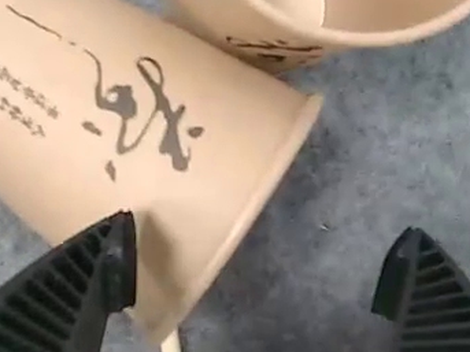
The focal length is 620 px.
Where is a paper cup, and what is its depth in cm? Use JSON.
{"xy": [88, 110], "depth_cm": 14.5}
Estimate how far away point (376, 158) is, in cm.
19.9
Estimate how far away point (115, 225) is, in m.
0.120
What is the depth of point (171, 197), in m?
0.139
